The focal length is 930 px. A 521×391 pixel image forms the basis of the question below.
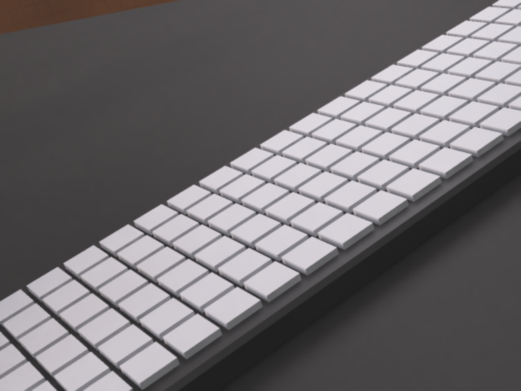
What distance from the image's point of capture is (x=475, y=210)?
38.4 cm

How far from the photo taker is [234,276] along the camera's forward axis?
0.365m

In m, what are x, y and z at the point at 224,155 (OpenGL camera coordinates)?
(-0.020, 0.022, -0.509)

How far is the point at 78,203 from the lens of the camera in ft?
1.690

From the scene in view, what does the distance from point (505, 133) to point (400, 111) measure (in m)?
0.063

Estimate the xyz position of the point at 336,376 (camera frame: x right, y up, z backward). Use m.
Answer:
(0.026, -0.062, -0.321)

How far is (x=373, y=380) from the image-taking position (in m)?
0.313

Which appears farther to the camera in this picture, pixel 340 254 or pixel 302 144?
pixel 302 144

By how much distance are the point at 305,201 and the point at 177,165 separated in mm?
137

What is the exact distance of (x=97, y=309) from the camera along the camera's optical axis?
0.375 meters

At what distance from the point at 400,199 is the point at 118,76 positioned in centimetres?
36.8

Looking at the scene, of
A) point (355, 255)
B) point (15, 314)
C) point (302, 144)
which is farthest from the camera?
point (302, 144)

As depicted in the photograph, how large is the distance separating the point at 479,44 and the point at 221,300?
0.223 metres

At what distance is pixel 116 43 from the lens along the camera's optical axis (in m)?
0.773

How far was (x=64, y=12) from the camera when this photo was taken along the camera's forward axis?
3.230 m

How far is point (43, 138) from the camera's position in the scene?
0.626 meters

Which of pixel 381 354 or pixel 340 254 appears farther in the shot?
pixel 340 254

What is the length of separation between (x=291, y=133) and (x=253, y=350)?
0.157 metres

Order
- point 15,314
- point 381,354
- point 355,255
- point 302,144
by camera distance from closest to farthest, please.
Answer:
point 381,354 → point 355,255 → point 15,314 → point 302,144

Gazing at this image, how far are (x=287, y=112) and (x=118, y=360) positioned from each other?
0.233m

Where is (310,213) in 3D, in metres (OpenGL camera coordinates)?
(0.021, -0.007, -0.389)

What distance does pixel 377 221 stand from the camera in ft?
1.214

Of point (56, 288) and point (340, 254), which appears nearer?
point (340, 254)
